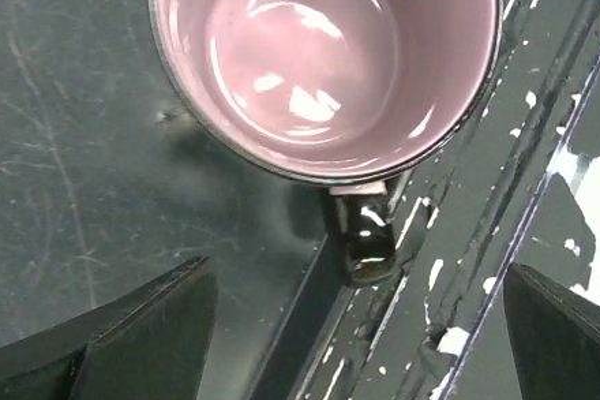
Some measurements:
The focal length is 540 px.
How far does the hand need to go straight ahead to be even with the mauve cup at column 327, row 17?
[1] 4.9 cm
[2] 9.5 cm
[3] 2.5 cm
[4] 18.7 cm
[2]
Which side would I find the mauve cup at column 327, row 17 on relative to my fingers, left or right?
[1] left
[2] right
[1]
